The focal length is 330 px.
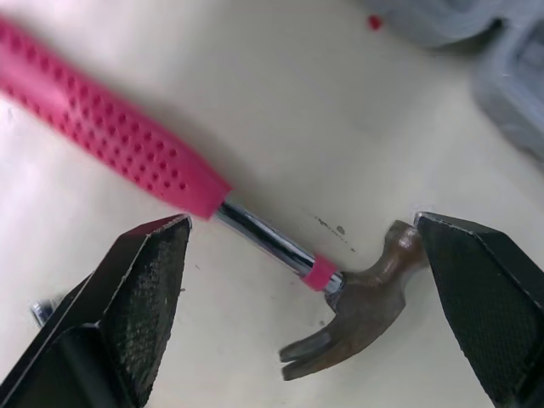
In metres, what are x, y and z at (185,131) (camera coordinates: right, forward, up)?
(-0.031, 0.119, 0.025)

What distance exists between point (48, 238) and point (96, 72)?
0.061 metres

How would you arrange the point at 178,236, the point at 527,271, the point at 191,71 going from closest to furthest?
the point at 527,271, the point at 178,236, the point at 191,71

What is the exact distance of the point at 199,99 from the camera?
118 millimetres

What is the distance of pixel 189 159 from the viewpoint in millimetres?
114

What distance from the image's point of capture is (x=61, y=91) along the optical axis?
4.21 inches

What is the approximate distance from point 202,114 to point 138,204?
0.130 ft

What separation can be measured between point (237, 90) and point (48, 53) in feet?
0.198

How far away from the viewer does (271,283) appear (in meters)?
0.129

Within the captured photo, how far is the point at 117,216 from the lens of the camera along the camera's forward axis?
12.0cm

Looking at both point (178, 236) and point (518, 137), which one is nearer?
point (178, 236)

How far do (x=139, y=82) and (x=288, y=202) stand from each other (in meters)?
0.067

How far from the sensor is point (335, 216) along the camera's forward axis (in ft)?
0.422

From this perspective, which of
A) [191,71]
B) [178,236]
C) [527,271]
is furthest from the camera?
[191,71]

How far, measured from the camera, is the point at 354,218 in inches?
5.09

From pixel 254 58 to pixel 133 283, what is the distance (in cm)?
8.8

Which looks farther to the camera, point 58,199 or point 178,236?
point 58,199

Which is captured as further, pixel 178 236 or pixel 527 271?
pixel 178 236

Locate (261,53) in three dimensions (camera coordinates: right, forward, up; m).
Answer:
(-0.004, 0.118, 0.053)

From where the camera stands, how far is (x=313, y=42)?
11.8cm

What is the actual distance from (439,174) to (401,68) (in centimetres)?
4.2

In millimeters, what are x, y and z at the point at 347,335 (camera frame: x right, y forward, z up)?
(29, 131, -52)

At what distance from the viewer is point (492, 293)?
0.222ft
